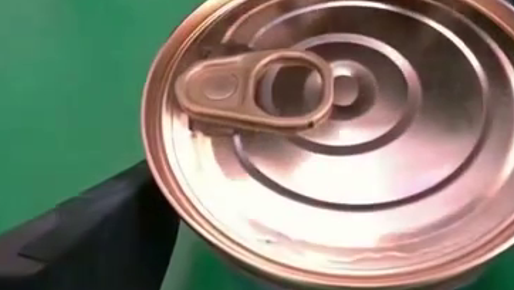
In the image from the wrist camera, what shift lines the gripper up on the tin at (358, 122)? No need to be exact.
0.00 m to the left, then 0.02 m up
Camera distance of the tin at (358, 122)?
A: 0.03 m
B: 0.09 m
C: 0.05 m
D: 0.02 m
B
